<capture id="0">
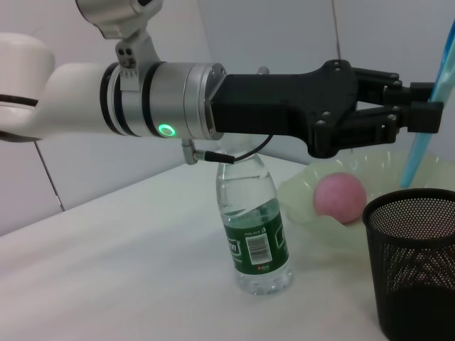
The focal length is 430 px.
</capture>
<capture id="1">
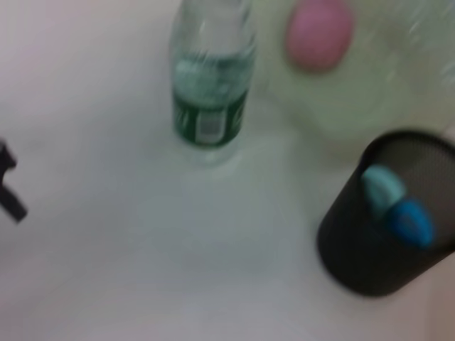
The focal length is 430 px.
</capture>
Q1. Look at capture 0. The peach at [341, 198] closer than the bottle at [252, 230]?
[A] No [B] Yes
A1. [A] No

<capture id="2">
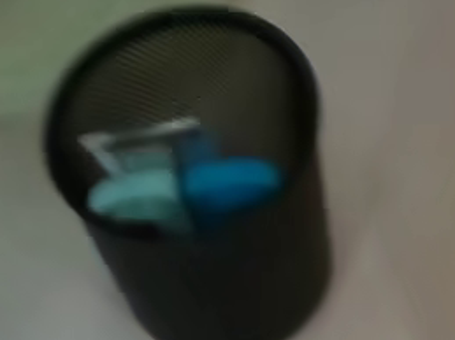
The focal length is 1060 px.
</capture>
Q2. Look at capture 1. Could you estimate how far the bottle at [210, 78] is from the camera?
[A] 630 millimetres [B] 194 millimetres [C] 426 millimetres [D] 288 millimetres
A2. [D] 288 millimetres

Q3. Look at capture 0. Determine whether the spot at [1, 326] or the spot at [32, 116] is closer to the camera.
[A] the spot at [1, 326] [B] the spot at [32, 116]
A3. [B] the spot at [32, 116]

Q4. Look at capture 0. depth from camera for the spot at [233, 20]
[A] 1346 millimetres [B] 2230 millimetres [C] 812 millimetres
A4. [C] 812 millimetres

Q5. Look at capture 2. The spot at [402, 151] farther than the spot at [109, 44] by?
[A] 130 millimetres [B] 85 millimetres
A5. [B] 85 millimetres

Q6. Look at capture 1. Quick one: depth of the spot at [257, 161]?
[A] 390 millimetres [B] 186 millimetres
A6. [A] 390 millimetres

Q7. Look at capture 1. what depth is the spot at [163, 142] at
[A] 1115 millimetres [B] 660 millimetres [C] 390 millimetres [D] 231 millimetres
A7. [C] 390 millimetres

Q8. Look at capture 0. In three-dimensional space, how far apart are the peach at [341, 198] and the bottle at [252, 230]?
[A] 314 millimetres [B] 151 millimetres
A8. [B] 151 millimetres

